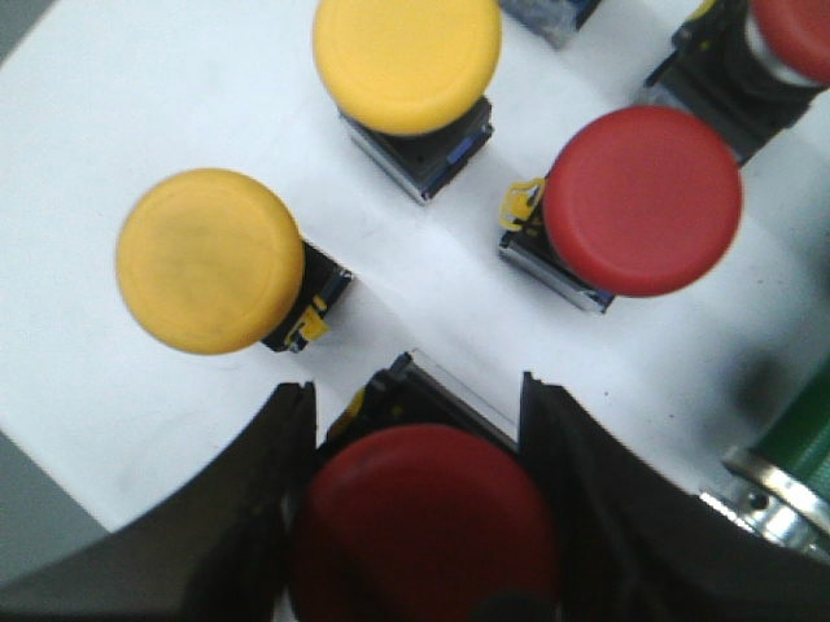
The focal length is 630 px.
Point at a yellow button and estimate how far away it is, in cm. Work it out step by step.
Position in the image: (212, 259)
Endpoints: (117, 261), (304, 261)
Span in the image = 304 - 117 = 187 px
True span ~ 3.8 cm
Distance from the camera = focal length * true span / span in the image = 630 * 3.8 / 187 = 12.8 cm
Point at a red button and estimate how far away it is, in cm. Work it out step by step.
Position in the image: (643, 187)
Endpoints: (574, 270), (712, 132)
Span in the image = sqrt((712 - 574)**2 + (270 - 132)**2) = 195 px
True span ~ 3.8 cm
Distance from the camera = focal length * true span / span in the image = 630 * 3.8 / 195 = 12.3 cm
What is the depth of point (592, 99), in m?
0.203
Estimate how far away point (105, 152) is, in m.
0.208
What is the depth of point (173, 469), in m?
0.201
